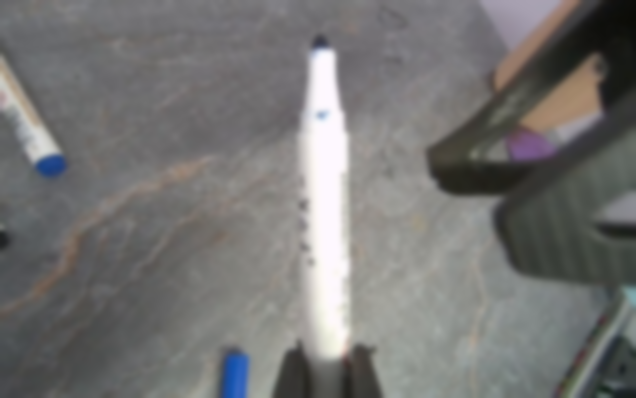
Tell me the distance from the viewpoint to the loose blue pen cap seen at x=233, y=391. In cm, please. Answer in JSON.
{"answer_cm": 17.8}

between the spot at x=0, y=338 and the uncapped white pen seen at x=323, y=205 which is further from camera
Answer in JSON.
{"answer": "spot at x=0, y=338"}

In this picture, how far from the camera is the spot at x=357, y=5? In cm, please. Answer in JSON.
{"answer_cm": 35.7}

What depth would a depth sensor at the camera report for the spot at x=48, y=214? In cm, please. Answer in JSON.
{"answer_cm": 17.7}

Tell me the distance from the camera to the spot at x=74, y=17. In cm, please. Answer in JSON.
{"answer_cm": 21.6}

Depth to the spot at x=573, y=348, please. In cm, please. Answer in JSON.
{"answer_cm": 33.0}

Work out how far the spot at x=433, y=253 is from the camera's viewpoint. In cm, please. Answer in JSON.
{"answer_cm": 28.8}

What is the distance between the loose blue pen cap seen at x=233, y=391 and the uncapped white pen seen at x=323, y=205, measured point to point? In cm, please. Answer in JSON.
{"answer_cm": 14.8}

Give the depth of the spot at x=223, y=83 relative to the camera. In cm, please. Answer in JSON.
{"answer_cm": 25.0}

